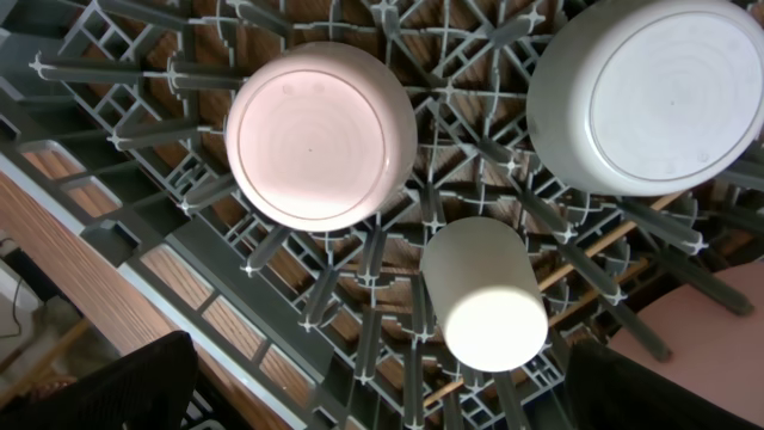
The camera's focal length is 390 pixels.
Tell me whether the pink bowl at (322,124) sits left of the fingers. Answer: Yep.
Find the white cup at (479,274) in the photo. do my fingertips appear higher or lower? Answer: Lower.
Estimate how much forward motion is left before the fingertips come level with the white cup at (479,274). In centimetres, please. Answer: Approx. 11.0 cm.
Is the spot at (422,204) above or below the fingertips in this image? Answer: Above.
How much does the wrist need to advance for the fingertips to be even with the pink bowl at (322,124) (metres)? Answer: Approx. 0.132 m.
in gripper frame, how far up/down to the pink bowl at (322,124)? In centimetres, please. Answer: 2.6 cm up.
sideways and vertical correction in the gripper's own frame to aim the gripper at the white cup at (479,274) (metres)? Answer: 0.054 m to the right; 0.052 m down.
